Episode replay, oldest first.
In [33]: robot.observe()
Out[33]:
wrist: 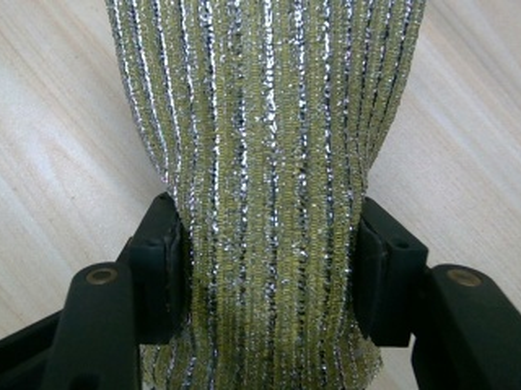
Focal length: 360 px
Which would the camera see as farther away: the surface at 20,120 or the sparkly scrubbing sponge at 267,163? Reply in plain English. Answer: Farther: the surface at 20,120
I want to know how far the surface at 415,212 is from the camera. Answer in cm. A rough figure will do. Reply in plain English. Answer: Around 15 cm.
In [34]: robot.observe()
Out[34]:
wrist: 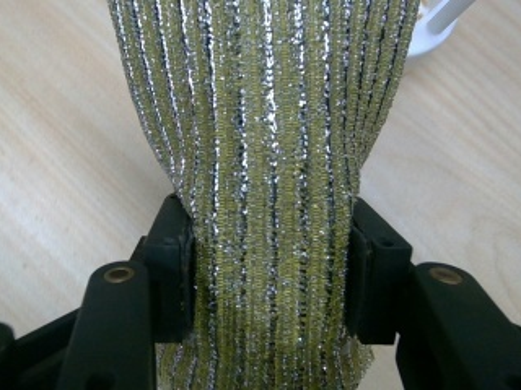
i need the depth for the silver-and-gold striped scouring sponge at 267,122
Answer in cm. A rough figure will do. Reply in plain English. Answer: The camera is 7 cm from the silver-and-gold striped scouring sponge at 267,122.
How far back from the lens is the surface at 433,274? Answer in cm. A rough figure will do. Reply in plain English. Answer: 7 cm from the camera.
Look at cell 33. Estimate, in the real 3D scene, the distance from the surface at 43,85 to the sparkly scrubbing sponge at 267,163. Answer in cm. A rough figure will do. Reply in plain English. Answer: I'd say 12 cm.
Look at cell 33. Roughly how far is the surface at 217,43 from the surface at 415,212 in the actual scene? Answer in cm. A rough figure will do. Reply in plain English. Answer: The distance is about 11 cm.
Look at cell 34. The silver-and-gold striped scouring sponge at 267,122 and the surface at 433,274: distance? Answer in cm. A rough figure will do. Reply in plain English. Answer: roughly 4 cm
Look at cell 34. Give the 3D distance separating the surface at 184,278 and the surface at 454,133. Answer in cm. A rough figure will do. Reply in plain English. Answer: My estimate is 16 cm.
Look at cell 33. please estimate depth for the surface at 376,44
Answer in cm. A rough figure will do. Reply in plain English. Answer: Roughly 7 cm.
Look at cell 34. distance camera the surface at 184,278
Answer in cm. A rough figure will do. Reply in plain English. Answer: Roughly 8 cm from the viewpoint.
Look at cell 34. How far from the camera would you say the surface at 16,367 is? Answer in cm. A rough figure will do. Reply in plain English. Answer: Approximately 6 cm.
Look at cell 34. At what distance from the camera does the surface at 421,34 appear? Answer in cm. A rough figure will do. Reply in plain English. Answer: It's roughly 16 cm from the lens.
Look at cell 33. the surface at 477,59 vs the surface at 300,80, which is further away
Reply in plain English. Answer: The surface at 477,59, I'd say.
